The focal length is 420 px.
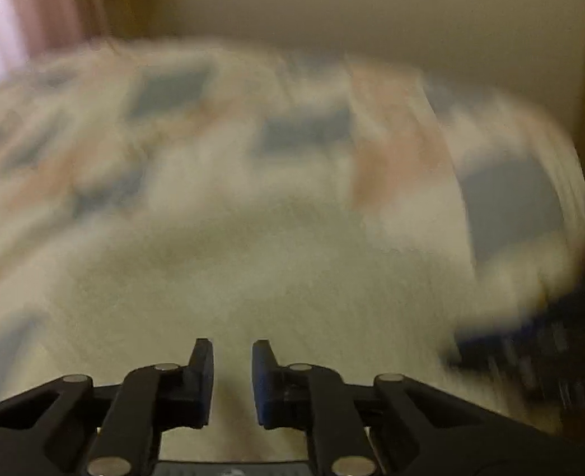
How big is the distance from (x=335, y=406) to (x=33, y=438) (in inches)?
2.40

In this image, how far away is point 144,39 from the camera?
1860 mm

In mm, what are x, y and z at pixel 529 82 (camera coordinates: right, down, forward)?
(844, -534, 1214)

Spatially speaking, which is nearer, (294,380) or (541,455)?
(541,455)

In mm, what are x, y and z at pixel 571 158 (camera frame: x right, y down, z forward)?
(353, -98, 429)

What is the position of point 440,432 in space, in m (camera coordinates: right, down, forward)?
(0.029, 0.036, 0.069)

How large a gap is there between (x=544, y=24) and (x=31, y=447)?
1.530 m

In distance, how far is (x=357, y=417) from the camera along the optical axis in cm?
7.9

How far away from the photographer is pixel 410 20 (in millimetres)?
1344

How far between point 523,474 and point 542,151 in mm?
484

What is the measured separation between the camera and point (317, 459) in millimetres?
63

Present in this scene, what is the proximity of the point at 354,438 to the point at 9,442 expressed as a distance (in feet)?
0.207

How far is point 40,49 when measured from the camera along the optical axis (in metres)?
1.534

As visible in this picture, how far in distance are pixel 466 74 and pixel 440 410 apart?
1.539 metres

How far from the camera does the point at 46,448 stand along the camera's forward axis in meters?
0.057

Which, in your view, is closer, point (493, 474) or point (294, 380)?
point (493, 474)

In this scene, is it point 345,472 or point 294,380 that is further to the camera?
point 294,380

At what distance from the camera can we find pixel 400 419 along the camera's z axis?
0.078 meters

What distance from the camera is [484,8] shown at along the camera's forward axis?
1152 millimetres

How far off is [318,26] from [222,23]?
53.0 centimetres

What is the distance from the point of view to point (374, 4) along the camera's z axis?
137.8cm
